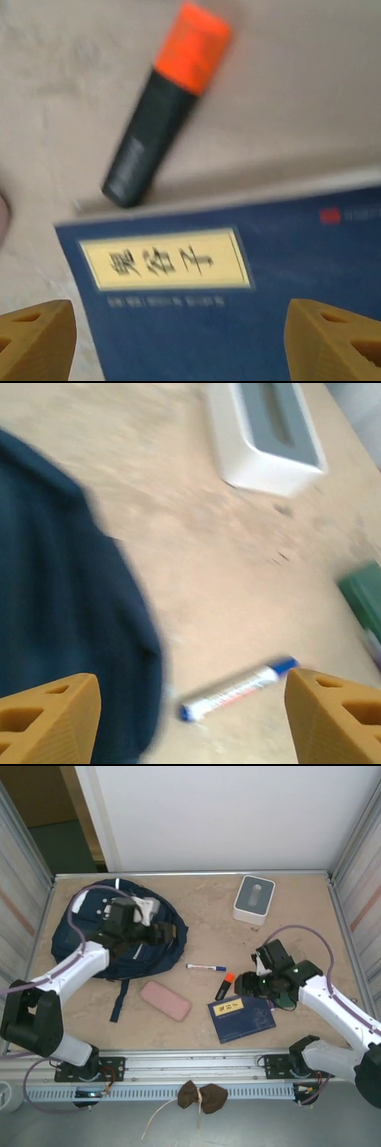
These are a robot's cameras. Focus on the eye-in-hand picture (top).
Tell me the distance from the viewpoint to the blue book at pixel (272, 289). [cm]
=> 16.6 cm
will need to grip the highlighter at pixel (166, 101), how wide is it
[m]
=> 0.025 m
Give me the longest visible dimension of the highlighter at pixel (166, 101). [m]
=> 0.105 m
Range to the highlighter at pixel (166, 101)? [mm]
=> 170 mm
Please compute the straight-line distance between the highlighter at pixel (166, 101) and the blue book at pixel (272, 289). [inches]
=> 3.9 in
